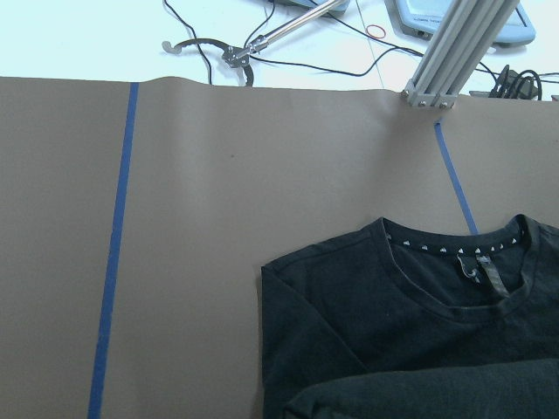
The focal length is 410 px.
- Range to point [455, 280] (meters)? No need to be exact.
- Roughly 0.43 meters from the viewpoint.
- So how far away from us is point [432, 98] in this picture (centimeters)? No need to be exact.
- 55 centimeters.
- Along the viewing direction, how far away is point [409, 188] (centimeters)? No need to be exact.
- Roughly 49 centimeters from the viewpoint.
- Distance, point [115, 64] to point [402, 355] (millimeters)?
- 619 millimeters or so.
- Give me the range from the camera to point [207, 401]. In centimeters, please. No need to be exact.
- Point [207, 401] sits about 34 centimeters away.
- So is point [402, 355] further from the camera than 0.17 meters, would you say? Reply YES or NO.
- YES
